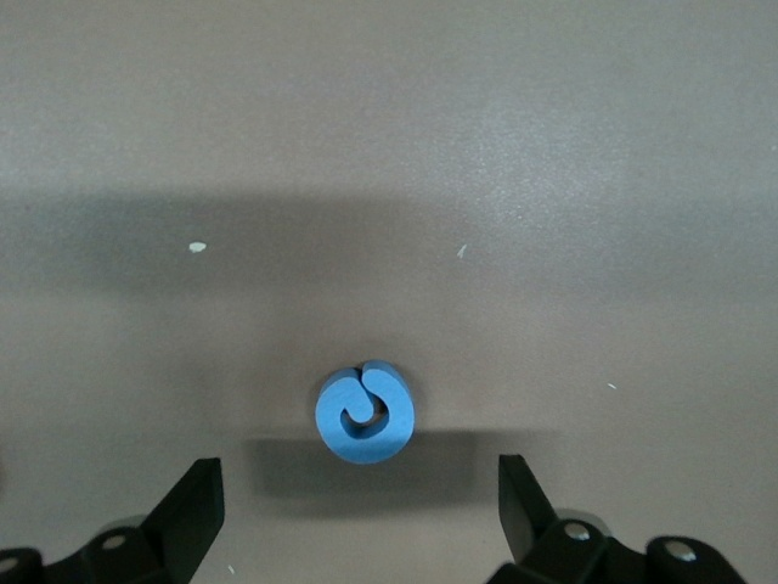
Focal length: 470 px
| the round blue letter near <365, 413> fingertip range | 3 centimeters |
